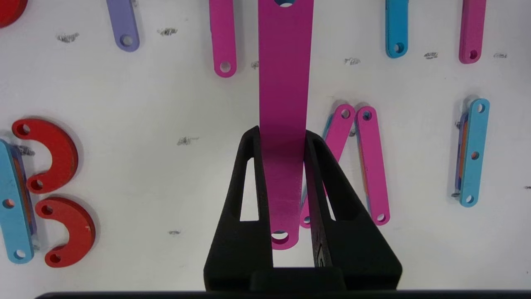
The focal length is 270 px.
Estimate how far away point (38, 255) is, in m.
0.26
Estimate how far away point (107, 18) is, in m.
0.23
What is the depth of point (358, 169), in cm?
28.2
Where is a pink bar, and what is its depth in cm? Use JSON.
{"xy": [224, 21], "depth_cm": 22.6}
